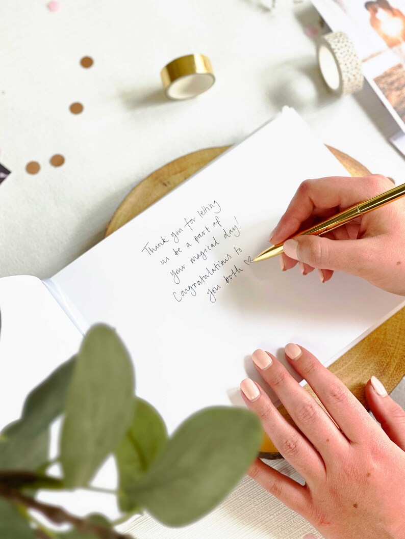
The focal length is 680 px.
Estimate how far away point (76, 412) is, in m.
0.221
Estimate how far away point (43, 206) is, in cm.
50.3
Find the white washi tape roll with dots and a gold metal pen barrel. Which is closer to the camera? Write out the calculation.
White washi tape roll with dots: at (339, 63), depth ≈ 51.4 cm
Gold metal pen barrel: at (314, 231), depth ≈ 45.3 cm
Compare the depths: 45.3 < 51.4
Closer to the camera: gold metal pen barrel
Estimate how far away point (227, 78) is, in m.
0.540
